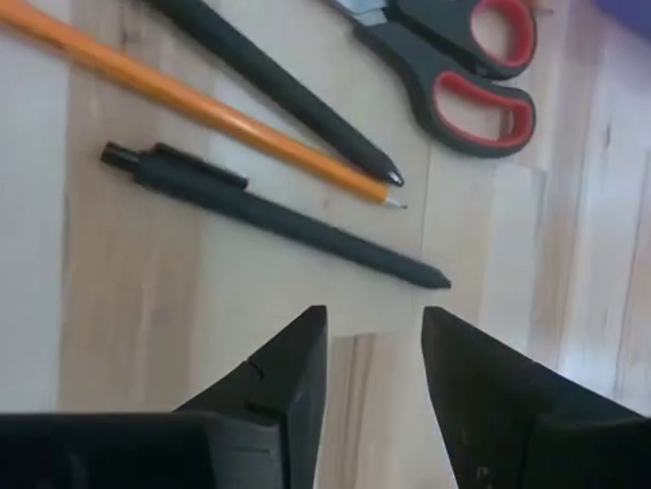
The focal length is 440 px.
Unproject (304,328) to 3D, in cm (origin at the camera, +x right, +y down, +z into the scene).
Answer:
(-0.4, 1.7, 9.1)

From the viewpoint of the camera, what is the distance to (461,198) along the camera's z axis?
20.2 centimetres

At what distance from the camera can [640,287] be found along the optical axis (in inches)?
12.14

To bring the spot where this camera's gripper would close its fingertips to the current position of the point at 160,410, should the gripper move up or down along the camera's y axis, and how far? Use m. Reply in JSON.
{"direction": "down", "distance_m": 0.033}

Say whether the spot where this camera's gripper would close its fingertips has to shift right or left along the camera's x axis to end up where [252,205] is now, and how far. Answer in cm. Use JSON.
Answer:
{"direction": "left", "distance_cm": 3.7}

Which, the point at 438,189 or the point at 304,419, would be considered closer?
the point at 304,419

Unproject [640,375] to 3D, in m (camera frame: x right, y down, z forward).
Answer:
(0.240, 0.100, 0.325)

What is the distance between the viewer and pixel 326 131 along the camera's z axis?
0.511ft

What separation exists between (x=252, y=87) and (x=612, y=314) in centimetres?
27.9

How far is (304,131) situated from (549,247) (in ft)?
0.540

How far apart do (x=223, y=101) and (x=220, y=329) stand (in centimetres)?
7.4

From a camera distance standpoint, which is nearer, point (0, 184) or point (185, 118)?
point (0, 184)

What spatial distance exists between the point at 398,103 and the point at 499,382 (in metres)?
0.134

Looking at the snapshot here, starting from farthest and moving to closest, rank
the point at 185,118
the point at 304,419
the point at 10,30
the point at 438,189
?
the point at 438,189 → the point at 185,118 → the point at 10,30 → the point at 304,419

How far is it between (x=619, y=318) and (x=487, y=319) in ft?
0.467

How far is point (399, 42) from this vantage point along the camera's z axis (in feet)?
0.540

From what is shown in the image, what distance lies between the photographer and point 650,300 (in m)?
0.319

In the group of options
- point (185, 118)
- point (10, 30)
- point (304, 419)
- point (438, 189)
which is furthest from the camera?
point (438, 189)

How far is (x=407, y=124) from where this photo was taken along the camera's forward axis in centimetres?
18.0

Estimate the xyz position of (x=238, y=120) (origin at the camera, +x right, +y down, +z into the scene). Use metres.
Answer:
(-0.027, -0.039, 0.140)

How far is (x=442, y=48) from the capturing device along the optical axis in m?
0.178

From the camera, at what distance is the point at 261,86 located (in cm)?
14.3

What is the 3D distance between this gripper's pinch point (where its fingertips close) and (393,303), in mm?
80

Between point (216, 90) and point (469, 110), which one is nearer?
point (216, 90)

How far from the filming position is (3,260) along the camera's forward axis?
0.379 ft

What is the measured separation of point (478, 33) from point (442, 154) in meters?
0.055

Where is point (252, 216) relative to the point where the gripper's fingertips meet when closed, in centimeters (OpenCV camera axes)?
(-3.7, -2.8, 3.5)
